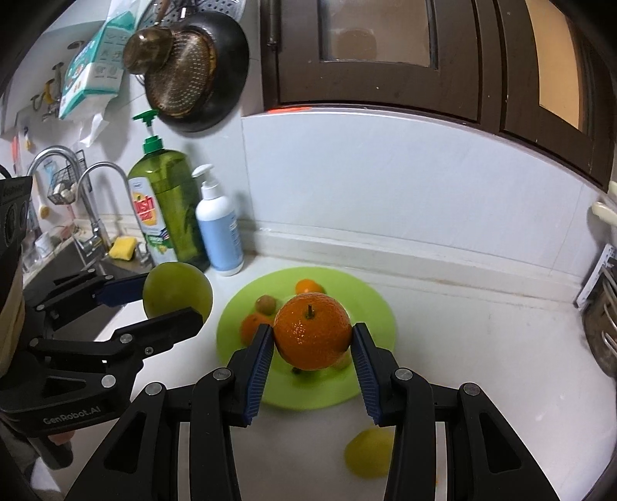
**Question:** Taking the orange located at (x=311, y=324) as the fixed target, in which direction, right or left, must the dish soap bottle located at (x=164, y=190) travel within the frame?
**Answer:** right

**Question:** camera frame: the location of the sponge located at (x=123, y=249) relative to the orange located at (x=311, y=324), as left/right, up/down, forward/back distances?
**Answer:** left: 47.7 centimeters, up: 6.6 centimeters, forward: 35.7 centimeters

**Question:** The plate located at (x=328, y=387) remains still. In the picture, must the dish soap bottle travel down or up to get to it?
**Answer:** down

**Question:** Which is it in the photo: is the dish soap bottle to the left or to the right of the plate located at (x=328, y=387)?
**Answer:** left

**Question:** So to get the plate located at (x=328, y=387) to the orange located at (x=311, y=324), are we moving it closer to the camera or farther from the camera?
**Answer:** closer

